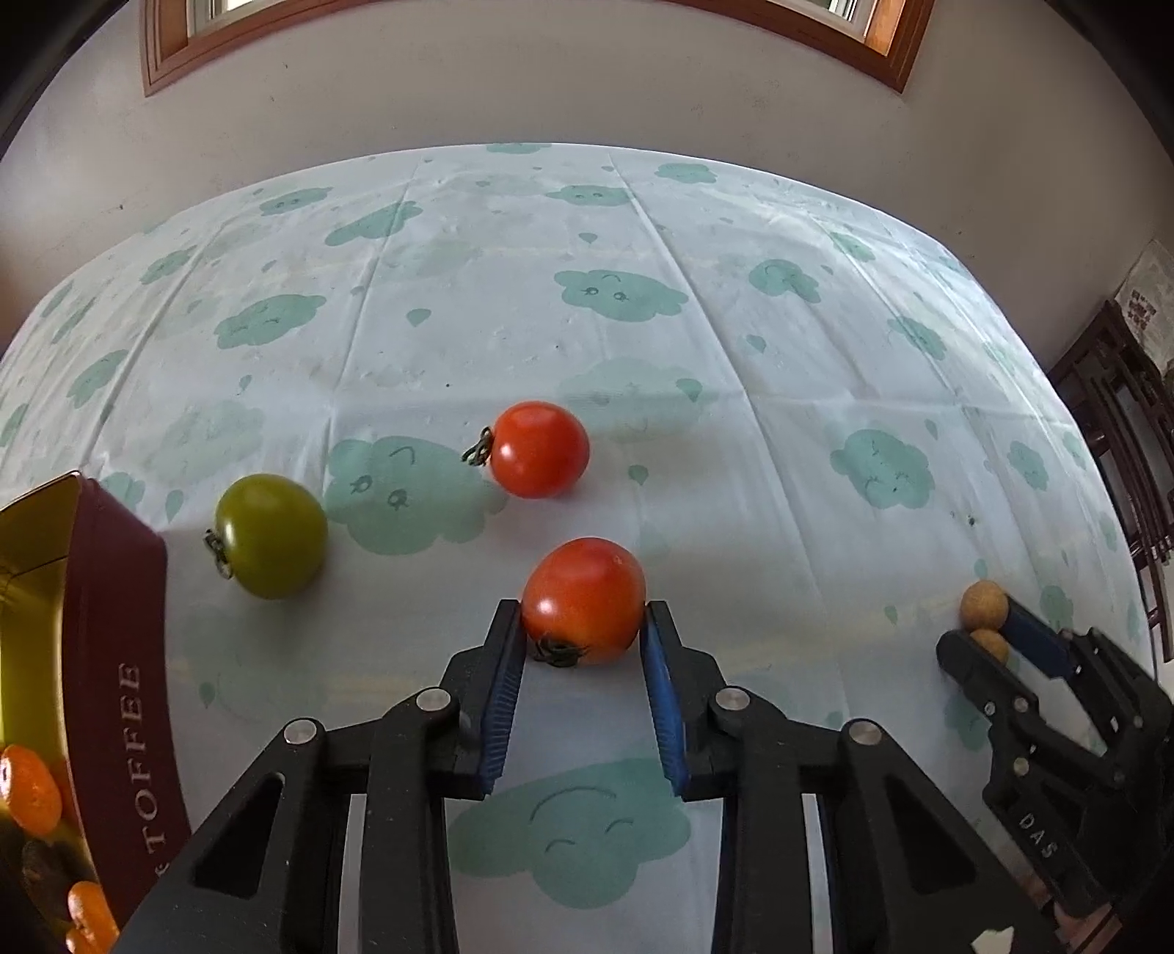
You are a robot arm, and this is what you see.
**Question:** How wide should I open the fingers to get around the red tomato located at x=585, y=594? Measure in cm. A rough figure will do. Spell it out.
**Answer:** three centimetres

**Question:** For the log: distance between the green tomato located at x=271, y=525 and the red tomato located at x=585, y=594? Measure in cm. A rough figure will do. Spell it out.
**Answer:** nine centimetres

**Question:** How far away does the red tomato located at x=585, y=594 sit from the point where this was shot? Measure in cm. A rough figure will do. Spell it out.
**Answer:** eleven centimetres

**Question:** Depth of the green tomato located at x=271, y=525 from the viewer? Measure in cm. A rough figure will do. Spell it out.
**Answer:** ten centimetres

